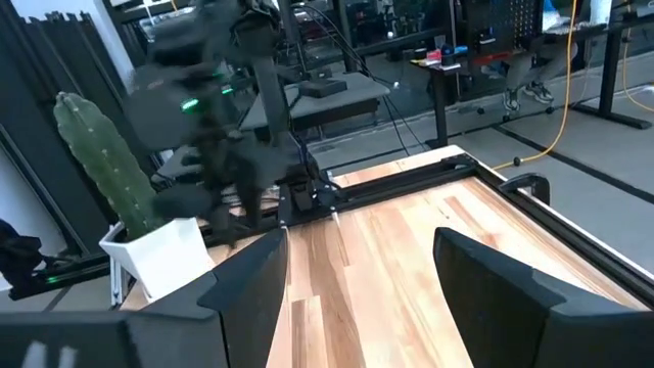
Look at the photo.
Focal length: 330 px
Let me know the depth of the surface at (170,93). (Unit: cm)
29.7 centimeters
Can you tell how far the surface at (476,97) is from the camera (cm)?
358.5 centimeters
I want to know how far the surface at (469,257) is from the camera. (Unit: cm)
8.2 centimeters
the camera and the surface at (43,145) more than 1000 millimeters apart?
Yes
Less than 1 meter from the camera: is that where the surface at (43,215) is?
No
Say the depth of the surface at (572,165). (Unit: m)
2.205 meters
